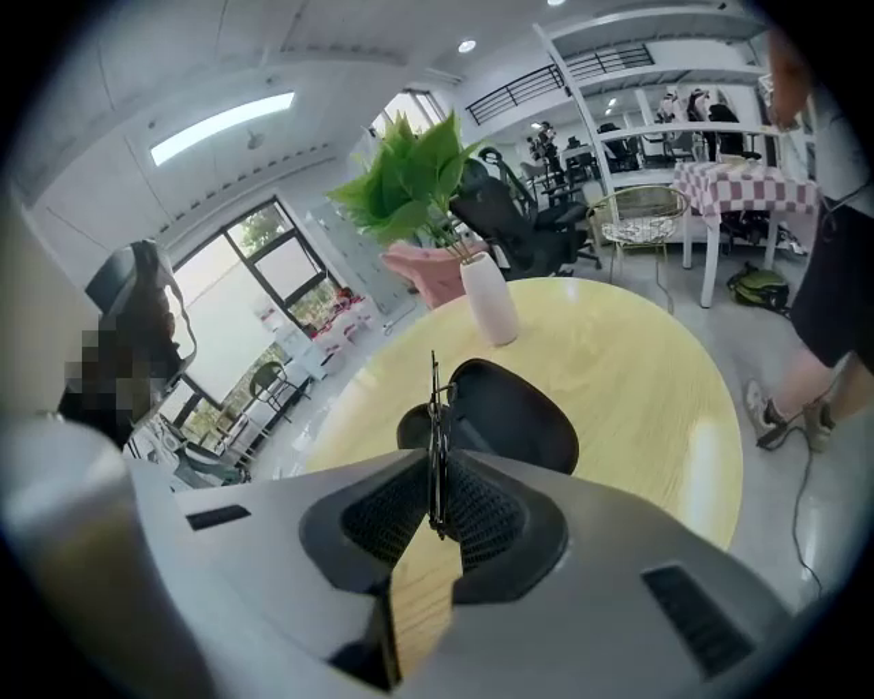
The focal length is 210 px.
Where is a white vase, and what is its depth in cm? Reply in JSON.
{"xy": [484, 283], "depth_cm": 24.4}
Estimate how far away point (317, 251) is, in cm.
277.0
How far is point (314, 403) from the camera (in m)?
2.221
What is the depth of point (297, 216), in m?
2.366
